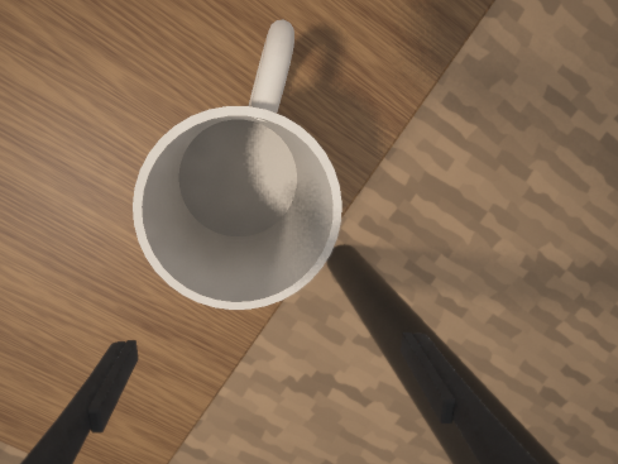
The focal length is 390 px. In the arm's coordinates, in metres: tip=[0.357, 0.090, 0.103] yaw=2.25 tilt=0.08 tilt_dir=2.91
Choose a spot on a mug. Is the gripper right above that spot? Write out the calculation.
Mug: pixel (239, 197)
Where the gripper would land: (251, 225)
Gap right in the image ≈ -0.006 m
Gap up in the image ≈ 0.016 m
Image right, in the arm's axes = (cos(yaw), sin(yaw)) = (cos(2.25), sin(2.25)) = (-0.628, 0.778)
Image up, in the arm's axes = (-sin(yaw), cos(yaw)) = (-0.778, -0.628)
Move = gap right × image right + gap up × image up = -0.006 × (-0.628, 0.778) + 0.016 × (-0.778, -0.628) = (-0.009, -0.015) m
Goal = tip + move = (0.357, 0.090) + (-0.009, -0.015) = (0.348, 0.075) m
Distance to move = √((-0.009)² + (-0.015)²) = 0.017 m
Lined up (within 0.02 m)? 0.017 < 0.02, so yes
